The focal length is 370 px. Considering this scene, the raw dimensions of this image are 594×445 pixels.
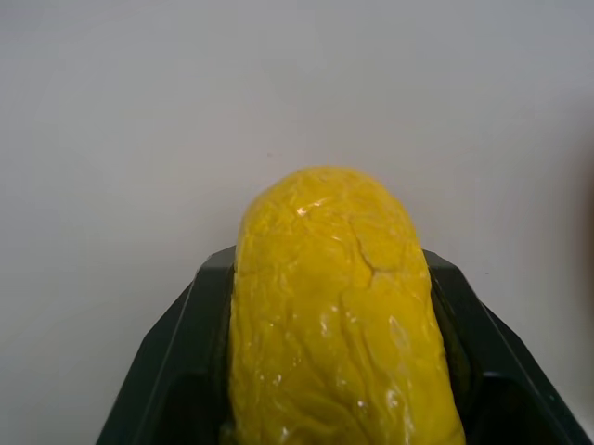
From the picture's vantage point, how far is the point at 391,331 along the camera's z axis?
0.058m

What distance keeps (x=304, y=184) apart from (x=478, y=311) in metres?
0.039

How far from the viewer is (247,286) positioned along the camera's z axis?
0.210 feet

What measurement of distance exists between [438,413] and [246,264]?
4.0 centimetres

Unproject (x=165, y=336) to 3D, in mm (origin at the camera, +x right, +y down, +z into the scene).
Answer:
(-21, 19, 62)

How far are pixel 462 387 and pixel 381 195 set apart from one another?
3.8 cm

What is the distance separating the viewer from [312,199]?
70 mm

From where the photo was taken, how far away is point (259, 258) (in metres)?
0.065

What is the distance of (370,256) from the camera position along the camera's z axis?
0.209 ft

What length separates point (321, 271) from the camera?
0.200 feet

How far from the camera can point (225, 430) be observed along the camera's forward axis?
61 millimetres

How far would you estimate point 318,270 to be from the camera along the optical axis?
0.200 feet

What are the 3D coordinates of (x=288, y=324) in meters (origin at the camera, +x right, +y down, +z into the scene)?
(0.000, 0.016, 0.059)

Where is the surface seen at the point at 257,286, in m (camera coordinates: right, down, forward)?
(-0.006, 0.011, 0.063)

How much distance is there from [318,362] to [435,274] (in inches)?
1.19

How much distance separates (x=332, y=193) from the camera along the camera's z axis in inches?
2.82
